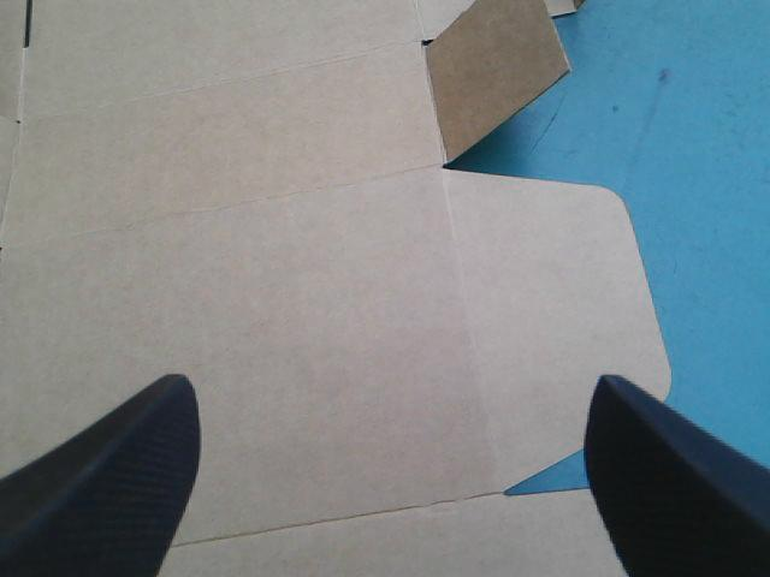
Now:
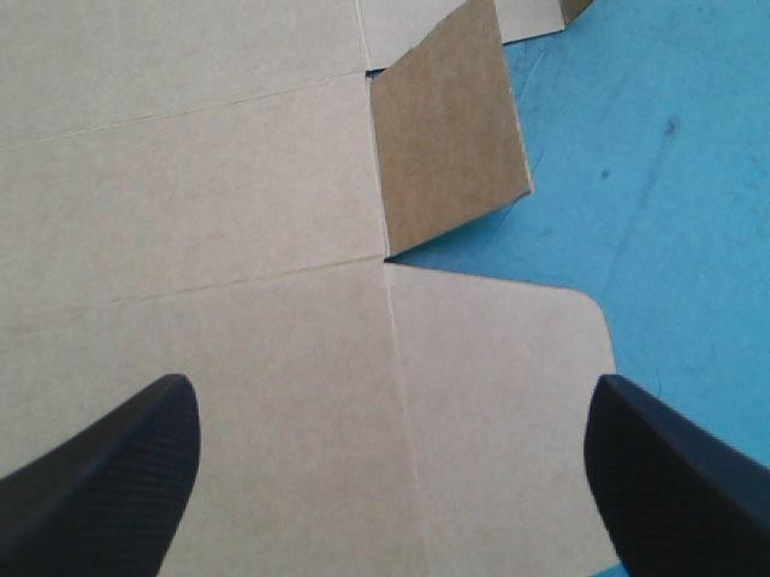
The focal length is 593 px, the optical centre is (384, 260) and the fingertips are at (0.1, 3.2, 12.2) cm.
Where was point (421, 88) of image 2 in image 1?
[472, 35]
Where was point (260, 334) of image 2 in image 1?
[337, 228]
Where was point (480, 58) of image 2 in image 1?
out of view
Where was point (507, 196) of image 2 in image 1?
[550, 80]
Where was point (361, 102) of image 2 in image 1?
[418, 62]
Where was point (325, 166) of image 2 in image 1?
[390, 105]
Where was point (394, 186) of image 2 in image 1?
[449, 111]
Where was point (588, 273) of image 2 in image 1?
[608, 179]
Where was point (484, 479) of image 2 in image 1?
[532, 339]
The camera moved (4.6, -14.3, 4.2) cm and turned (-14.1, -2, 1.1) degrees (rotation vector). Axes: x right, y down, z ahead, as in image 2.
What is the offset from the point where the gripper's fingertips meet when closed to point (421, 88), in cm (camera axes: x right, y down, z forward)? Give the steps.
In image 1: (472, 35)
Lens distortion: small
Without the rotation = (472, 35) rotated by (14.1, 2, -1.1) degrees = (501, -158)
Shift in y = -158 - 88 = -246 px
Pixels from centre = -158 - 260 = -418 px
Depth = (focal length × move down - pixels from centre × move ahead) / shift = (593 × (-14.3) - (-418) × 4.2) / (-246) = (-8479.9 - (-1755.6)) / (-246) = -6724.3 / (-246) = 27.3 cm
Right of the camera = (x - centre x) × depth / focal length = (421 - 384) × 27.3 / 593 = 1.7 cm
Down from the camera = (y - centre y) × depth / focal length = (88 - 260) × 27.3 / 593 = -7.9 cm
Offset = (right, down, depth) - fingertips = (1.7, -7.9, 27.3) - (0.1, 3.2, 12.2) = (1.6, -11.1, 15.1) cm
Would the fingertips close on that exact spot? no
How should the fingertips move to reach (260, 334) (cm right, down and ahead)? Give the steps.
In image 1: (337, 228)
Lens distortion: small
Without the rotation = (337, 228) rotated by (14.1, 2, -1.1) degrees = (354, 78)
Shift in y = 78 - 334 = -256 px
Pixels from centre = 78 - 260 = -182 px
Depth = (focal length × move down - pixels from centre × move ahead) / shift = (593 × (-14.3) - (-182) × 4.2) / (-256) = (-8479.9 - (-764.4)) / (-256) = -7715.5 / (-256) = 30.1 cm
Right of the camera = (x - centre x) × depth / focal length = (260 - 384) × 30.1 / 593 = -6.3 cm
Down from the camera = (y - centre y) × depth / focal length = (334 - 260) × 30.1 / 593 = 3.8 cm
Offset = (right, down, depth) - fingertips = (-6.3, 3.8, 30.1) - (0.1, 3.2, 12.2) = (-6.4, 0.6, 17.9) cm
Would the fingertips close on that exact spot? no
